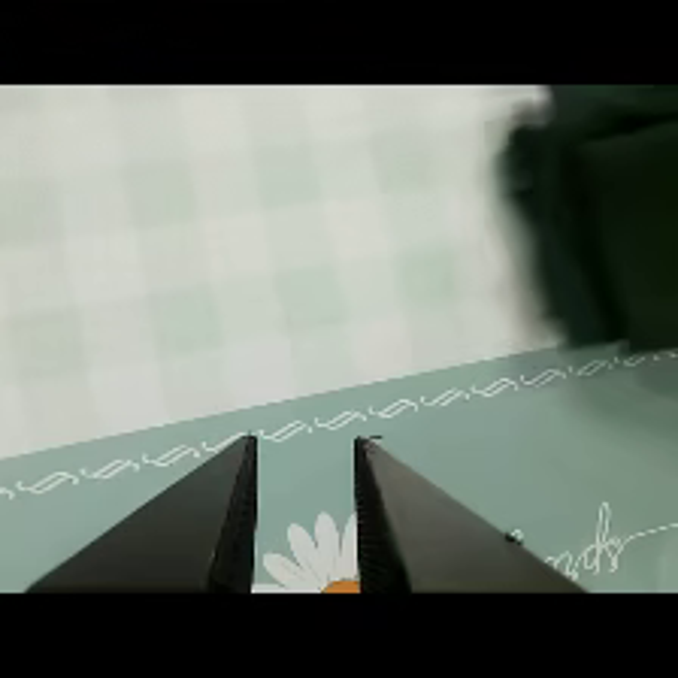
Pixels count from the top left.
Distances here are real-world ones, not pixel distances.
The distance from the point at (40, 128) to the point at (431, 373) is 28 cm.
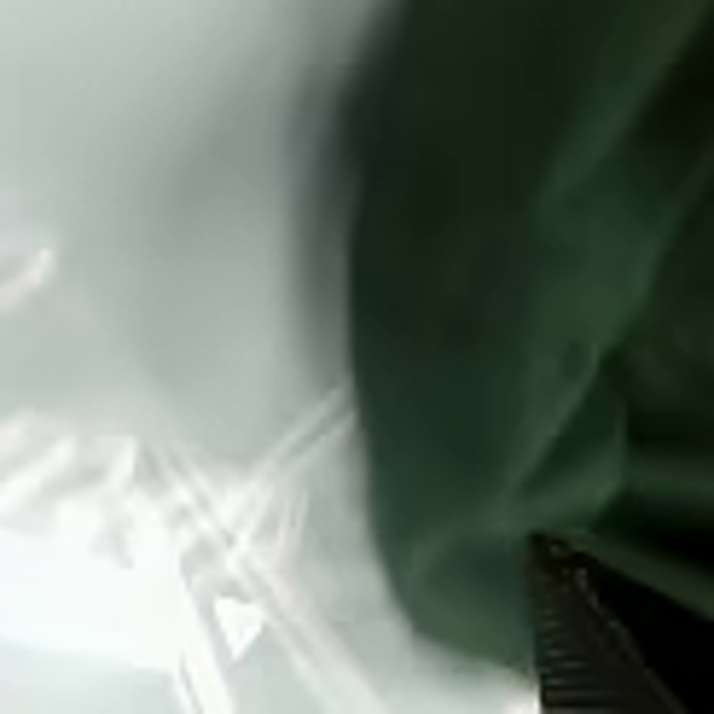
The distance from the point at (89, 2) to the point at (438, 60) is 5 cm.
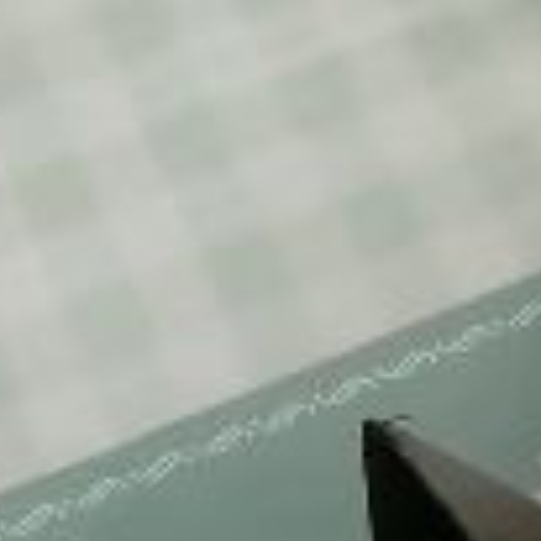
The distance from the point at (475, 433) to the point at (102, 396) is 19 cm.
